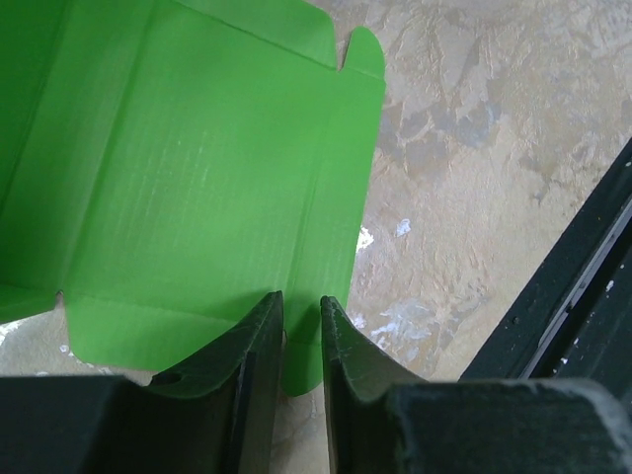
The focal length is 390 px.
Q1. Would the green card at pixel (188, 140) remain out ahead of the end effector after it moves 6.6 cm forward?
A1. no

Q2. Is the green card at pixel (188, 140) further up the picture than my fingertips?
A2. yes

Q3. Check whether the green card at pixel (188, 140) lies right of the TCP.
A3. no

